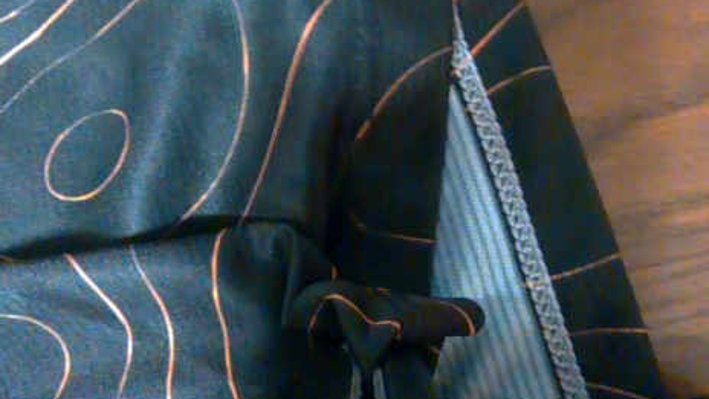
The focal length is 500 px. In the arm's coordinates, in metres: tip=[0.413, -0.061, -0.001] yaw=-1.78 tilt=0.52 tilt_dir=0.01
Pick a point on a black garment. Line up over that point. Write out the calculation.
Black garment: at (164, 57)
Spot straight below the gripper: (364, 344)
Error right in the image ~ -0.043 m
Error up in the image ~ 0.059 m
Image right, in the arm's axes = (cos(yaw), sin(yaw)) = (cos(-1.78), sin(-1.78)) = (-0.208, -0.978)
Image up, in the arm's axes = (-sin(yaw), cos(yaw)) = (0.978, -0.208)
Move = error right * image right + error up * image up = -0.043 * (-0.208, -0.978) + 0.059 * (0.978, -0.208) = (0.067, 0.030) m
New position = tip + move = (0.413, -0.061) + (0.067, 0.030) = (0.480, -0.031) m
Distance to move = sqrt(0.067**2 + 0.030**2) = 0.073 m
Lined up to begin with (within 0.02 m)? 0.073 >= 0.02, so no
